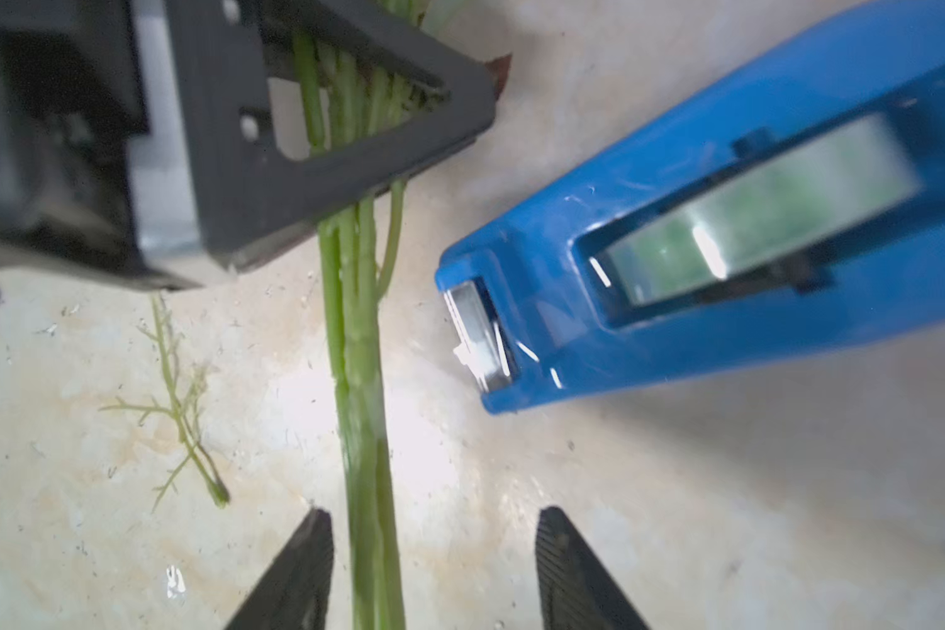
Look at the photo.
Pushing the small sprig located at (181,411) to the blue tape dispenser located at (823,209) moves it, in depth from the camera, closer
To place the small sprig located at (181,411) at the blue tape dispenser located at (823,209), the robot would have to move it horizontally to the right in the image.
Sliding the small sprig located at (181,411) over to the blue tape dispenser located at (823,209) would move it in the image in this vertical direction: up.
